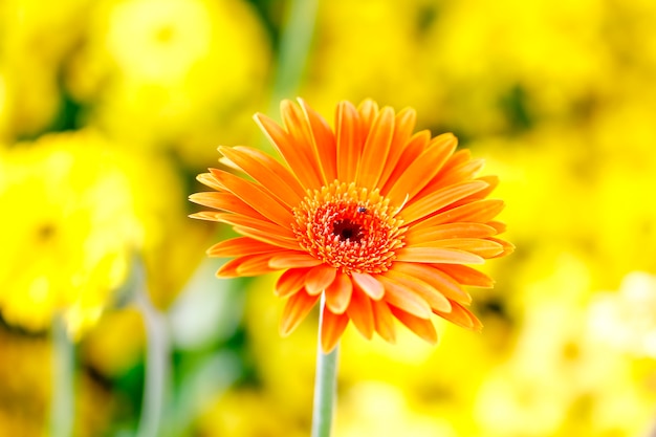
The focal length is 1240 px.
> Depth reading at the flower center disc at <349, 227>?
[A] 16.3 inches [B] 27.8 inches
[A] 16.3 inches
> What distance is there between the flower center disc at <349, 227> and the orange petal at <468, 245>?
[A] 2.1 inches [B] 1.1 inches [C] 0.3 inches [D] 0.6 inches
[A] 2.1 inches
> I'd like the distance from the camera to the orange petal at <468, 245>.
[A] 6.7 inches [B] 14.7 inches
[B] 14.7 inches
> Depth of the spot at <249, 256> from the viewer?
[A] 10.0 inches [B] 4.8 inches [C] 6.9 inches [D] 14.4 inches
[D] 14.4 inches
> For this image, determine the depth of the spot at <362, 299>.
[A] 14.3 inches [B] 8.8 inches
[A] 14.3 inches
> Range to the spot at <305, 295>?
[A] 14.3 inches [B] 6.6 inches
[A] 14.3 inches
